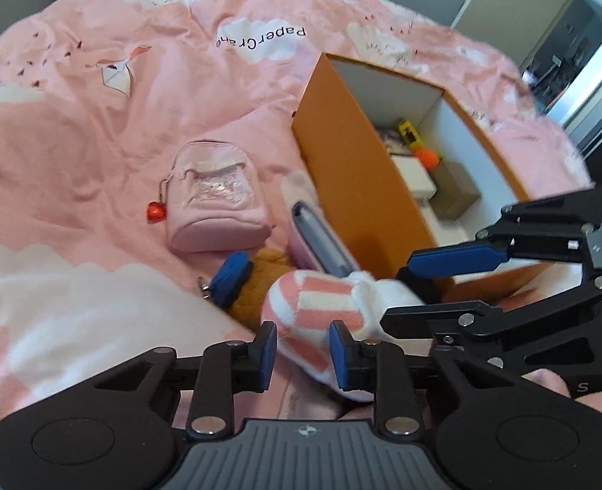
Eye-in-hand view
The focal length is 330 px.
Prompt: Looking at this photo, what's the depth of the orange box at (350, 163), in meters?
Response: 0.285 m from the camera.

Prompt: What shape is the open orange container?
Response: A rectangular box

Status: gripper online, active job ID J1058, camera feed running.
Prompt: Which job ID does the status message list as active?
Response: J1058

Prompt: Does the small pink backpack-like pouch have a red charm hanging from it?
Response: Yes, a small red charm hangs at its side.

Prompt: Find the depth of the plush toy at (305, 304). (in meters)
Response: It's 0.166 m away.

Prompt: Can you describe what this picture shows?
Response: Black gripper jaws with blue tips reach toward a striped plush item on a pink bedspread, near a small pink pouch and an open orange box holding small objects.

